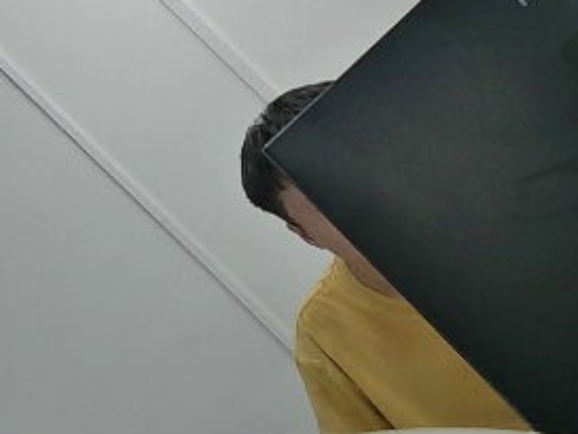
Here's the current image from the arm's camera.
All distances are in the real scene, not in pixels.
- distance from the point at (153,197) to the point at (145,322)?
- 0.33 meters
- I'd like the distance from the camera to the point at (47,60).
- 2.60 meters
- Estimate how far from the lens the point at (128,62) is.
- 2.58 meters
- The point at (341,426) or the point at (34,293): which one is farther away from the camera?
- The point at (34,293)
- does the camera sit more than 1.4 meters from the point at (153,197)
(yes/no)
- Yes
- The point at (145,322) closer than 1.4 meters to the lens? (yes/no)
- No
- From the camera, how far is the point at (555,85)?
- 0.70 meters
